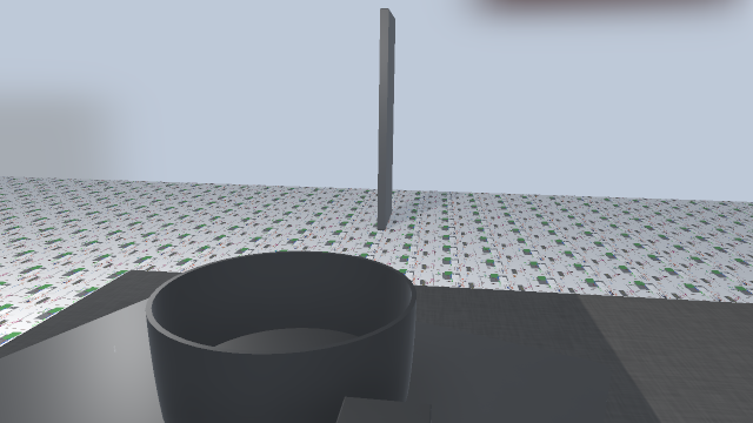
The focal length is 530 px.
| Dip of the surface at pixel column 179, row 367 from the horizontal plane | 89° |
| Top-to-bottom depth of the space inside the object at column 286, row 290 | 52 millimeters |
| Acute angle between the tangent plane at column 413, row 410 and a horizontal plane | 0° |
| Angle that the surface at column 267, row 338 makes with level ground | 0° |
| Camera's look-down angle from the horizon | 13° |
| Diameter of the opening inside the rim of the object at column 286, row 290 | 131 millimeters |
